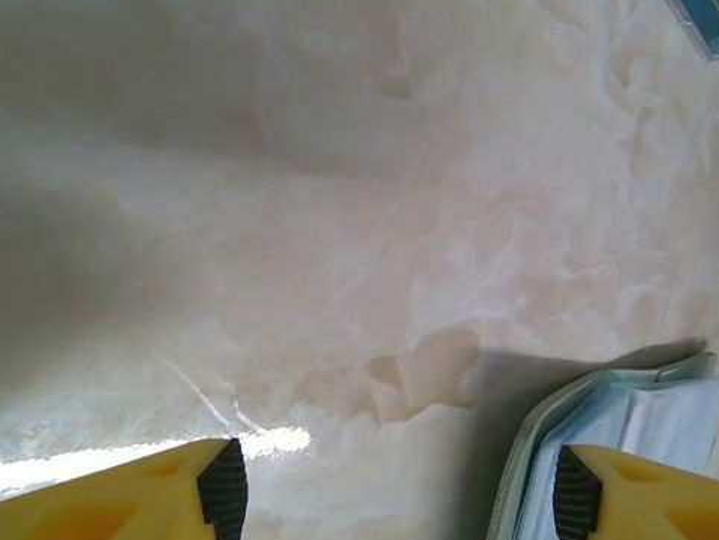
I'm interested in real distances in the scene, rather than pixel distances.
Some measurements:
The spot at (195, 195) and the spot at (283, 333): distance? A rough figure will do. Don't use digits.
four centimetres
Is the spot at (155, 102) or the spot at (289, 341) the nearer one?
the spot at (155, 102)
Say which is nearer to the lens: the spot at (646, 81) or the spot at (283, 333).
the spot at (283, 333)
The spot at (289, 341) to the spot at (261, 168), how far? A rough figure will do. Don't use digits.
four centimetres
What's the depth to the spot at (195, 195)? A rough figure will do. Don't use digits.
eleven centimetres
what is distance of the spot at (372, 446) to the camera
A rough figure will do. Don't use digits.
sixteen centimetres
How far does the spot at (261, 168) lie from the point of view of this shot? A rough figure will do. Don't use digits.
twelve centimetres
